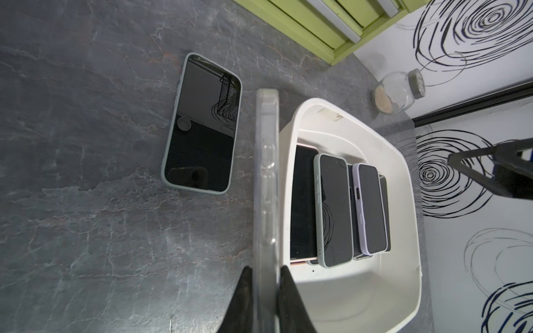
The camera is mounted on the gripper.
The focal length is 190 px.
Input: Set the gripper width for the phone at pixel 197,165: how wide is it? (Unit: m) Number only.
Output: 0.075
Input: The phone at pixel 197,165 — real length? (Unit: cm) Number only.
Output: 15.1
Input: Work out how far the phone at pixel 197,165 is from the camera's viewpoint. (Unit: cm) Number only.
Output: 20.4
